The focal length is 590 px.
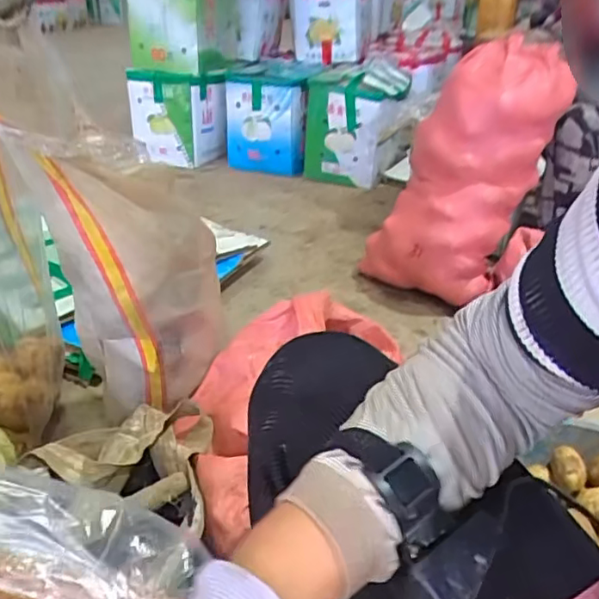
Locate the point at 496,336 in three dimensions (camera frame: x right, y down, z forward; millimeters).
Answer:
(118, 22, 351)

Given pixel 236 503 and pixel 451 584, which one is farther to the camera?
pixel 236 503

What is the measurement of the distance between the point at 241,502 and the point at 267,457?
0.25 meters

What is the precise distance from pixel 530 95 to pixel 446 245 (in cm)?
36.6

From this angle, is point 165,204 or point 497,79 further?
point 497,79

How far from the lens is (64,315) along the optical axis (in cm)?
108.4

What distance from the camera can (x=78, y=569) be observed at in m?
0.41

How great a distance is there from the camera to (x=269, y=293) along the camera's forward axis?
1.43 metres

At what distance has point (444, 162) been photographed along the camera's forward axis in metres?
1.30

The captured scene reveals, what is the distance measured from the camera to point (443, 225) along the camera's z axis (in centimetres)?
132.1

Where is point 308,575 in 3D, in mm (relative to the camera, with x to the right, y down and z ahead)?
(4, 134, 284)

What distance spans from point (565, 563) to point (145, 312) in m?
0.48

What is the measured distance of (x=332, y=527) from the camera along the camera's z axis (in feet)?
0.97

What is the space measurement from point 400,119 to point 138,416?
1338mm

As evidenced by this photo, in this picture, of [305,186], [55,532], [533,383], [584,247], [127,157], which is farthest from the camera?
[305,186]

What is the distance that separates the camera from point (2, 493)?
0.44 metres

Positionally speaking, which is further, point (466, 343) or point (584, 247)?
point (466, 343)

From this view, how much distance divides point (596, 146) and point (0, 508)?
1.41m

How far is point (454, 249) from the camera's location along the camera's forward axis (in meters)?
1.33

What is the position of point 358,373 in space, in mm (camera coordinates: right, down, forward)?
(42, 53, 421)

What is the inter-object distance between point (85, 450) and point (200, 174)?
1.38 m

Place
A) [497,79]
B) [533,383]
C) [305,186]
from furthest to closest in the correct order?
[305,186]
[497,79]
[533,383]

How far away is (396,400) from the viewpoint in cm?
35.3
